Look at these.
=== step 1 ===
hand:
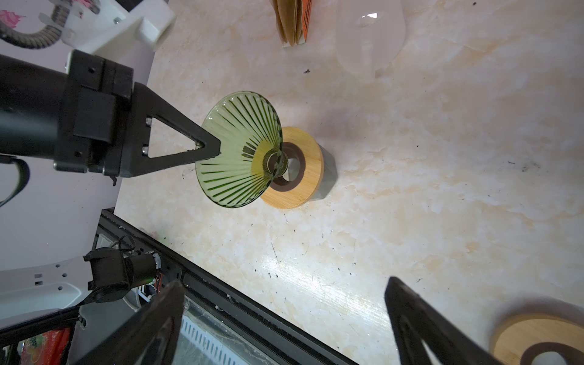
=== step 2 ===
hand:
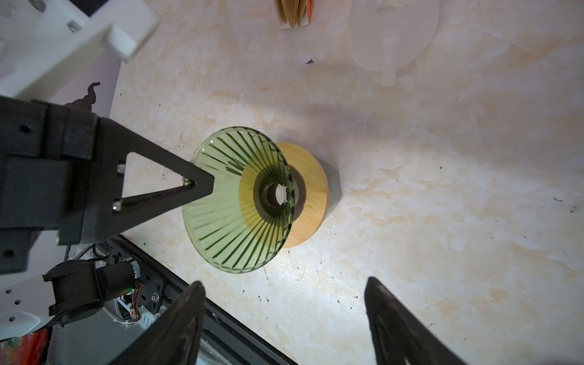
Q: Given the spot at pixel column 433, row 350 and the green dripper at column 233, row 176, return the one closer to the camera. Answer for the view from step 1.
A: The spot at pixel column 433, row 350
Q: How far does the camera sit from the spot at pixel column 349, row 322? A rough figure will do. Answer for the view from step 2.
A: 27 cm
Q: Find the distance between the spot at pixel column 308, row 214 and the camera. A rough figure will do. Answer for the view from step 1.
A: 35 cm
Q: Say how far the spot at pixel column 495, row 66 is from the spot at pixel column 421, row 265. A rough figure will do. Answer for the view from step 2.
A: 23 cm
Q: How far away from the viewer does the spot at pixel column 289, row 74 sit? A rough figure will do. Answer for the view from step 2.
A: 33 cm
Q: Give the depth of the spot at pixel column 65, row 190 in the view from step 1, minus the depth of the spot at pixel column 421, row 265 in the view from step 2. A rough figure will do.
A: 33 cm
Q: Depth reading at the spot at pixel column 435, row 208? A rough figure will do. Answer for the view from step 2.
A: 24 cm
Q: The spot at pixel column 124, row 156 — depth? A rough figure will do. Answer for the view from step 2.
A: 12 cm
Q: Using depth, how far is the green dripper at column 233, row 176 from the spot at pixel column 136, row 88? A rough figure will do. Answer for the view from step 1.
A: 11 cm
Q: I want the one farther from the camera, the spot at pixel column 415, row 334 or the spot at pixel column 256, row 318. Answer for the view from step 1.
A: The spot at pixel column 256, row 318
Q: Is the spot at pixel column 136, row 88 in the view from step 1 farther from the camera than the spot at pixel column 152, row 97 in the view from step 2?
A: No
